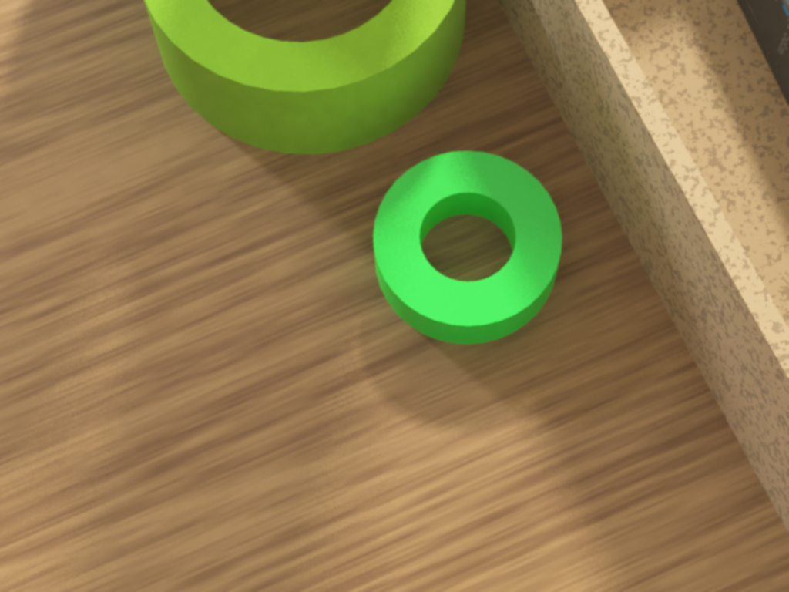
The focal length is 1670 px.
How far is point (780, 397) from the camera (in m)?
0.49
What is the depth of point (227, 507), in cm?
54.0
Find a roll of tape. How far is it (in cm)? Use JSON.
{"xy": [488, 199], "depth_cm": 55.7}
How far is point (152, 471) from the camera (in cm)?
54.4
